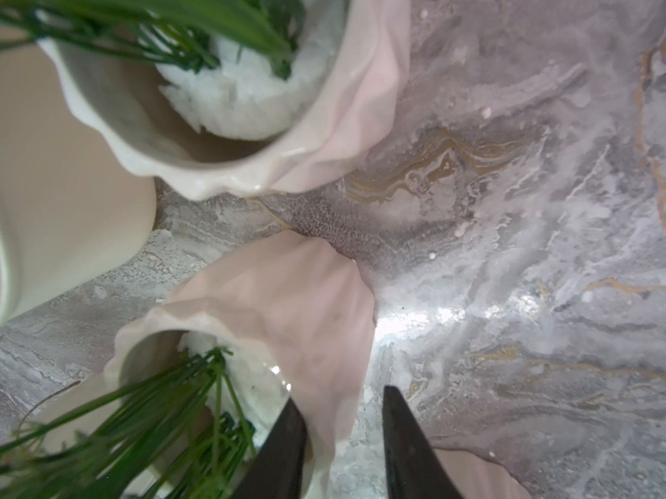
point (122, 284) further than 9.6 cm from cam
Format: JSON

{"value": true}

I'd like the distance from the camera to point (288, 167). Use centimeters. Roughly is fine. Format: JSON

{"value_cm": 7}

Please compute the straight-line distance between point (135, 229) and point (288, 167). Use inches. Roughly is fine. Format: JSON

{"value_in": 5}

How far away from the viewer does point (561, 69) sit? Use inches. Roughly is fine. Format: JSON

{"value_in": 4}

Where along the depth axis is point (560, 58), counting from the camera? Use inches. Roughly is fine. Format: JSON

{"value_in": 4}

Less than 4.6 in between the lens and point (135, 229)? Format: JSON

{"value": false}

